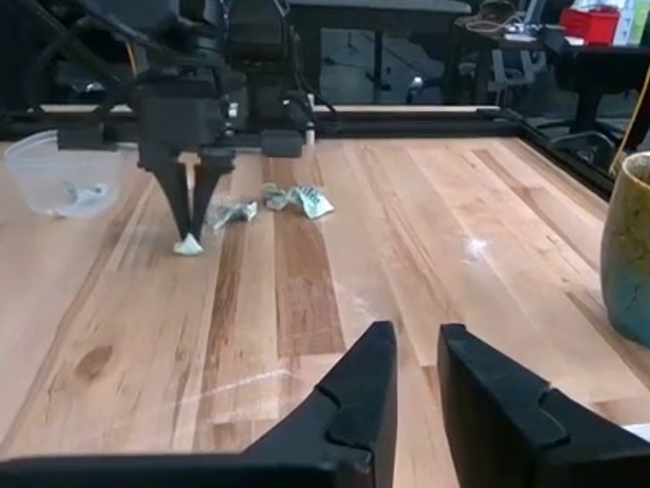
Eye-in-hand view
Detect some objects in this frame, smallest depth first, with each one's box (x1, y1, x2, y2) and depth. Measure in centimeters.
- clear plastic container: [5, 130, 130, 218], 45.5 cm
- red box: [559, 8, 620, 45], 228.7 cm

